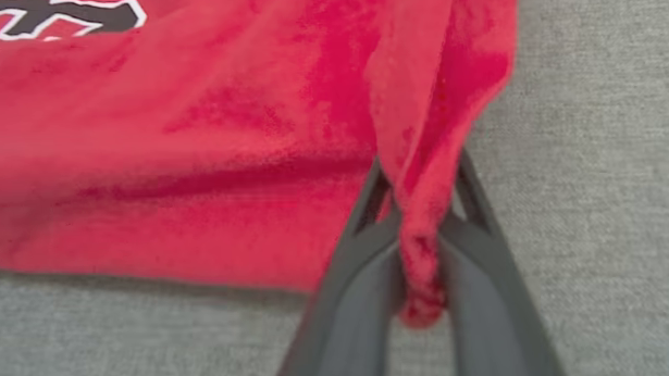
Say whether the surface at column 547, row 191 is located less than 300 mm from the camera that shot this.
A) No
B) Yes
B
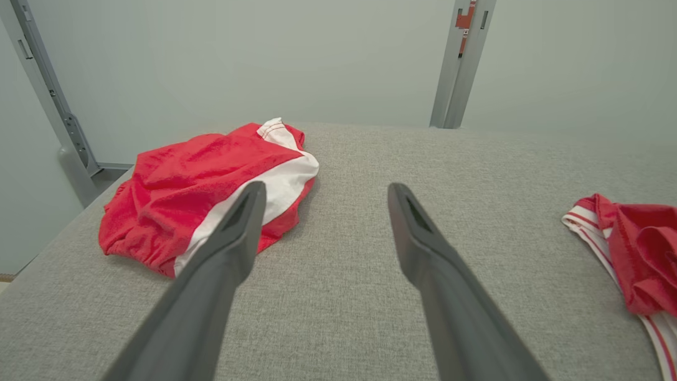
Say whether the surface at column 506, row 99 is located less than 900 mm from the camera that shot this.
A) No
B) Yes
B
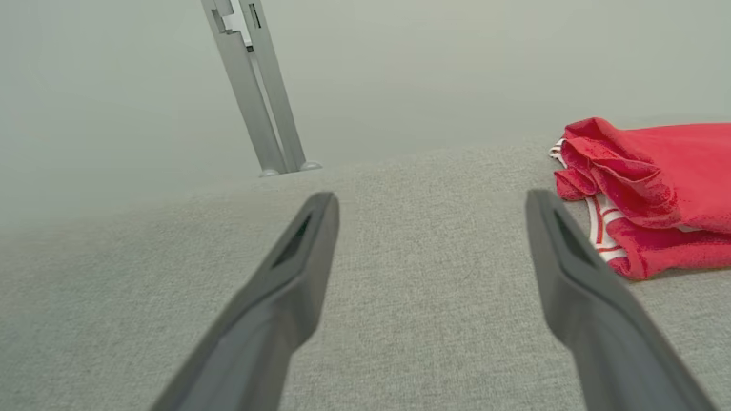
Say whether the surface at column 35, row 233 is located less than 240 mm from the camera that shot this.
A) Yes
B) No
B
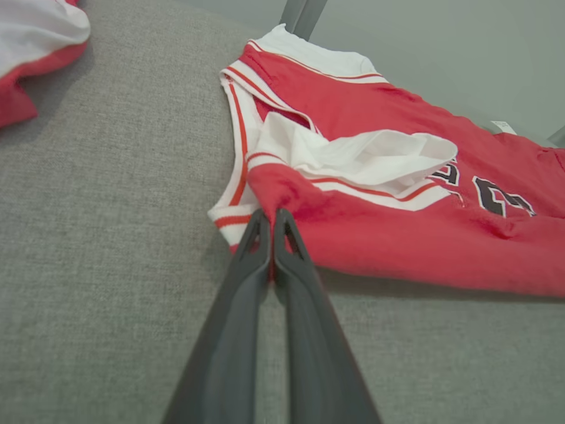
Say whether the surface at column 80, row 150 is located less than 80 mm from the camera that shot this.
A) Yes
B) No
B
